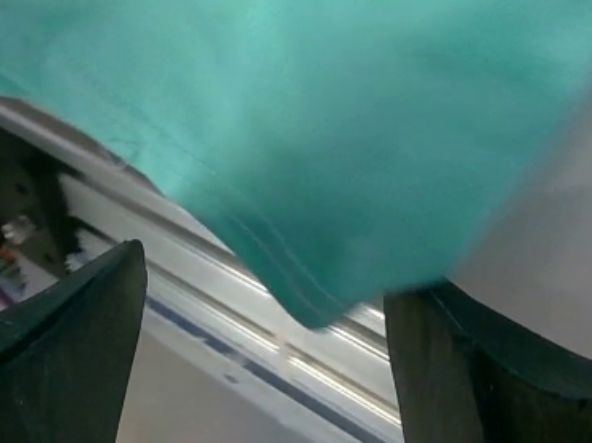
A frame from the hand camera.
* **fingertip-to-teal cloth at x=329, y=16 lateral offset:** 1.3 centimetres to the right
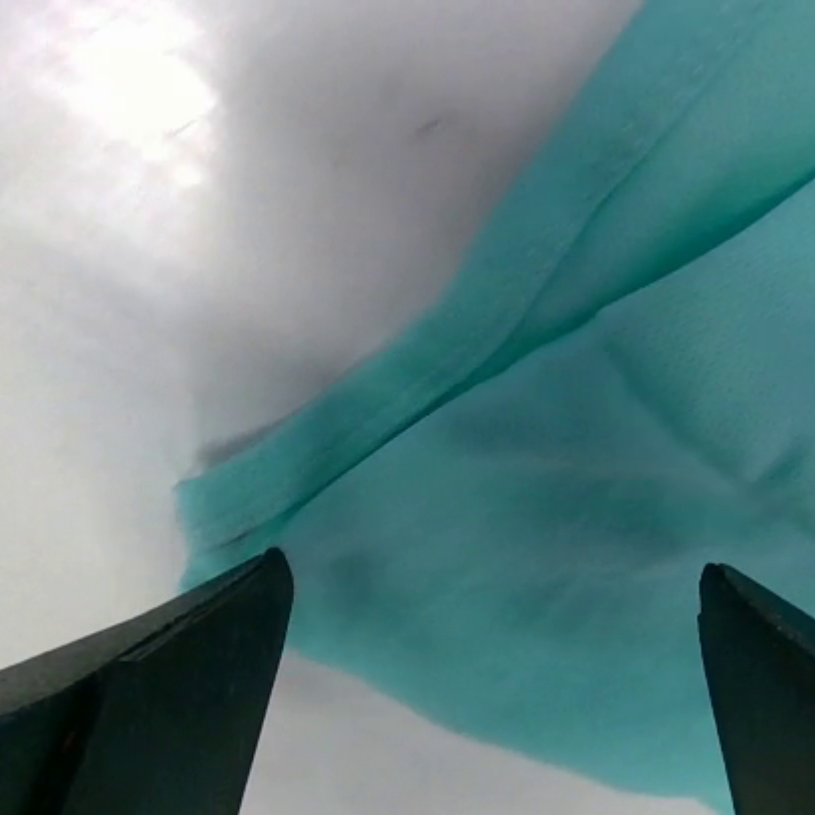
* **fingertip-to-teal cloth at x=808, y=318 lateral offset:** 5.7 centimetres to the right
